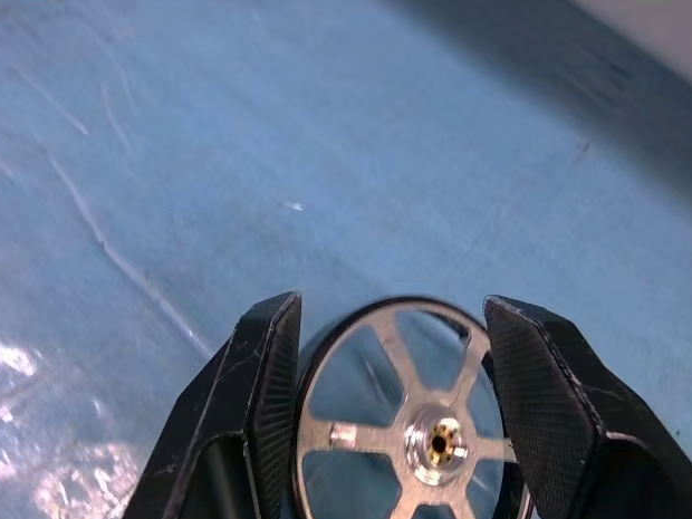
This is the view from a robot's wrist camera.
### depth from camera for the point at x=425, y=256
181 mm

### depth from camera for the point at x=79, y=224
146 mm

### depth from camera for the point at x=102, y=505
108 mm

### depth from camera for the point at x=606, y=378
68 mm

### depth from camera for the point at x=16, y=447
109 mm

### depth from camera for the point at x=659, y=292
215 mm

